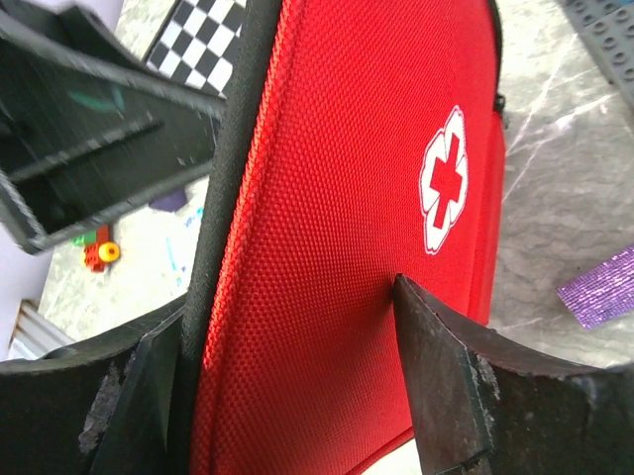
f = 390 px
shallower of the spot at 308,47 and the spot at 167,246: The spot at 308,47
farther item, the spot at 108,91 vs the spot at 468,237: The spot at 468,237
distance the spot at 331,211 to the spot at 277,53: 0.04 m
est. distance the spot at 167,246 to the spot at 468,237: 0.44 m
